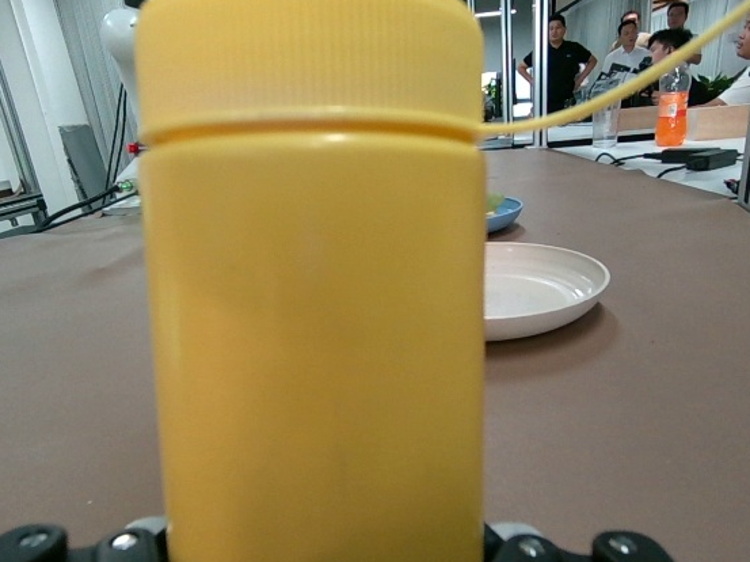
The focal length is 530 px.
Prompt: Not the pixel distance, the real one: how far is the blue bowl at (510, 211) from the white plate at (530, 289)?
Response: 26.4 centimeters.

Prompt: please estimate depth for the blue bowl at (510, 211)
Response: 66.9 centimeters.

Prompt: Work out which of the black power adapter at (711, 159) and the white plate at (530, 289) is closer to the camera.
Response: The white plate.

